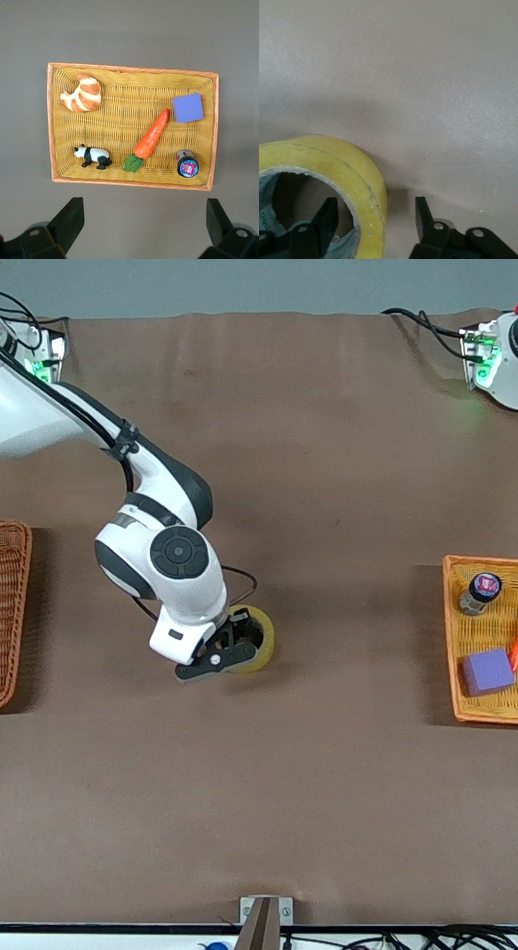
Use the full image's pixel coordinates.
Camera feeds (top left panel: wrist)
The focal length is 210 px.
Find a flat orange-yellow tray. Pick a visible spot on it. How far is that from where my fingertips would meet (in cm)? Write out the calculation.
Where the fingertips would meet: at (145, 210), depth ≈ 16.4 cm
Flat orange-yellow tray: at (132, 69), depth ≈ 47.6 cm
Forward = object depth - fingertip depth = 47.6 - 16.4 = 31.2 cm
Right of the fingertips ≈ -4.8 cm
Down from the fingertips ≈ -20.5 cm
Total distance = √(forward² + right² + down²) = √(31.2² + (-4.8)² + (-20.5)²) = 37.6 cm
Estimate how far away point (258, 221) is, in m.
0.60
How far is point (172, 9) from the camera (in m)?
0.52
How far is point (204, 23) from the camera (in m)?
0.52
